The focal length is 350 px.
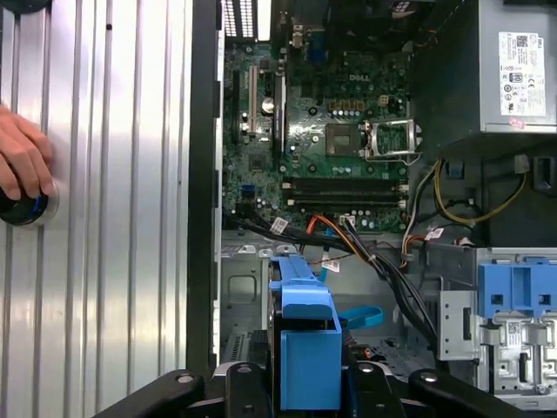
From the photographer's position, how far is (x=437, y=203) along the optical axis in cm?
42.7

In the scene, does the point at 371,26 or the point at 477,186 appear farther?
the point at 477,186

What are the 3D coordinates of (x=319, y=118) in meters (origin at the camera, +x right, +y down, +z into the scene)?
(0.056, -0.122, 0.448)

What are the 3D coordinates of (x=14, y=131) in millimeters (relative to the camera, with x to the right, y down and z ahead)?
(-309, -97, 402)

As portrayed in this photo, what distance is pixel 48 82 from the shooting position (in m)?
0.457

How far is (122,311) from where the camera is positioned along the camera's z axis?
0.448 metres

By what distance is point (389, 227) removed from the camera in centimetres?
44.9

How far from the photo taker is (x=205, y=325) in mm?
279

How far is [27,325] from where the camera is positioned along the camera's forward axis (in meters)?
0.441

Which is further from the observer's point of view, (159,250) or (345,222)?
(159,250)

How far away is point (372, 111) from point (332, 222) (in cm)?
15.8

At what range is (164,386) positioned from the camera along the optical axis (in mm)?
104

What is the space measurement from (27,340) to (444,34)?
622 millimetres

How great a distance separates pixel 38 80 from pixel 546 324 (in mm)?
639

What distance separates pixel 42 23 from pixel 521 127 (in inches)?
22.97

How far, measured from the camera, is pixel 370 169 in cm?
44.8

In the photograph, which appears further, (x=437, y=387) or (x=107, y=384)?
(x=107, y=384)

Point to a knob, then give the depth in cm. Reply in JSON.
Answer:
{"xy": [26, 208], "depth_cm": 40.9}
